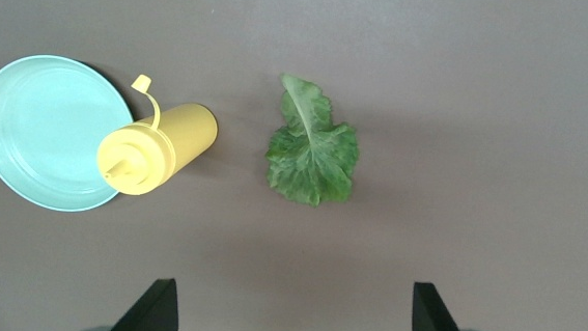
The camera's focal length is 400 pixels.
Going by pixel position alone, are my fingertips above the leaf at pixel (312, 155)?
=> No.
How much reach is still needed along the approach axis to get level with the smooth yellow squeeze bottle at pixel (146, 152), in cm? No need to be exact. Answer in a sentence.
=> The forward distance from the fingertips along the gripper's axis to the smooth yellow squeeze bottle at pixel (146, 152) is 19 cm.
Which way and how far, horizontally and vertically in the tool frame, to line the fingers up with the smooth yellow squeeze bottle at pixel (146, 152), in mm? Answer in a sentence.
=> The in-plane displacement from the gripper axis to the smooth yellow squeeze bottle at pixel (146, 152) amounts to 144 mm to the left and 32 mm up.
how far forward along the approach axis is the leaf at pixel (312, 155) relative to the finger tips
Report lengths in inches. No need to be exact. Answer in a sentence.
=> Moving straight along its axis, the tool tip reaches the level of the leaf at pixel (312, 155) after 13 in.
